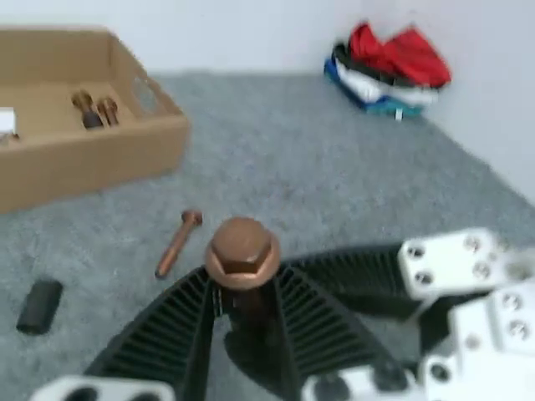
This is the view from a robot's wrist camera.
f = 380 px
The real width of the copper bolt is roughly 22 mm.
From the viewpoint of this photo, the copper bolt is 109 mm away.
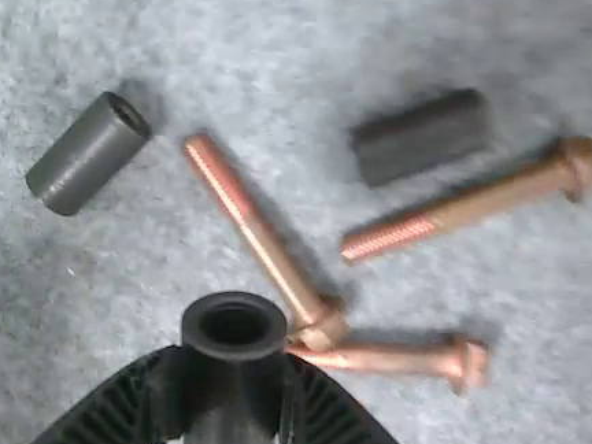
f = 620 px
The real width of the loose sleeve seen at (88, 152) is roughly 17 mm.
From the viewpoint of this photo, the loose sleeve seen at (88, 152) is 168 mm away.
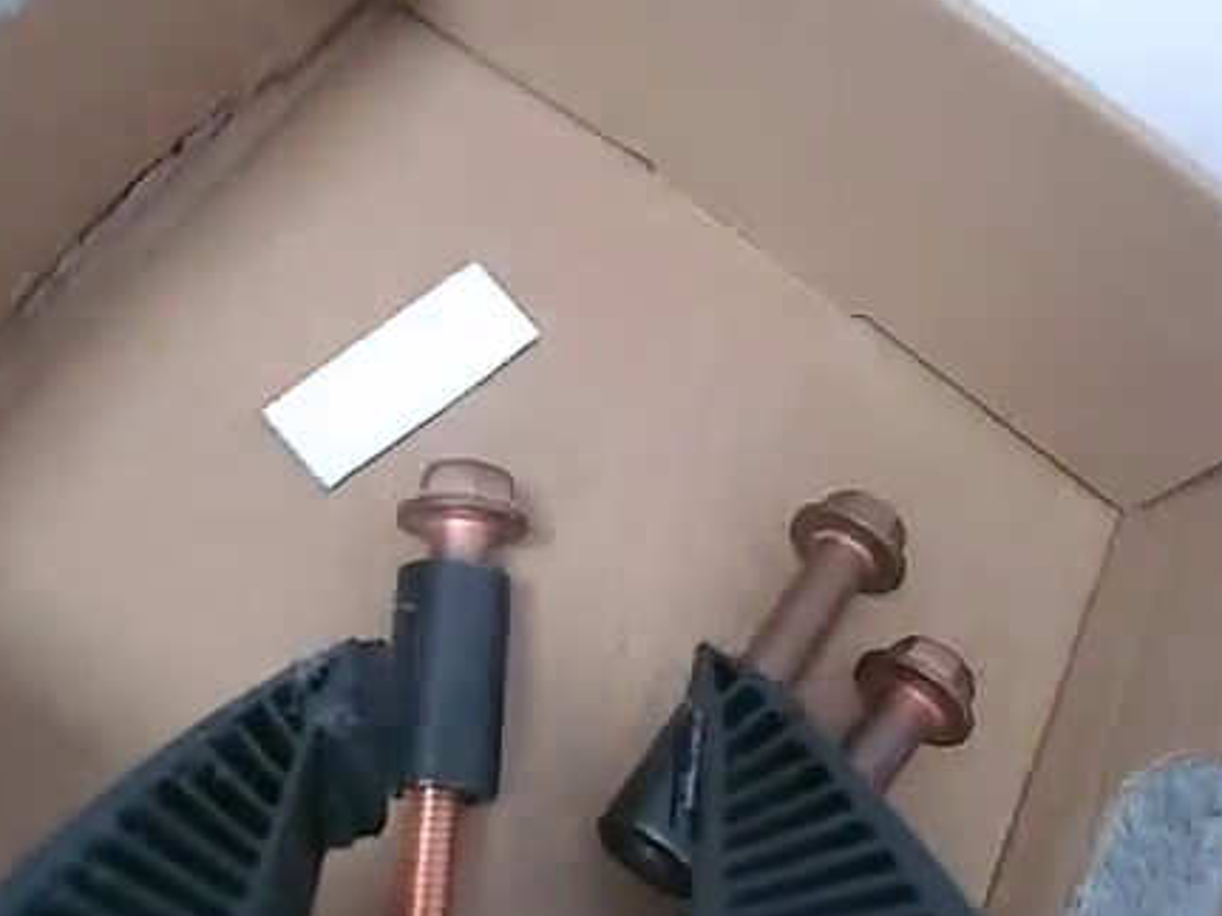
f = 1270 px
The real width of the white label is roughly 18 mm.
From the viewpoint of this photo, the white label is 216 mm away.
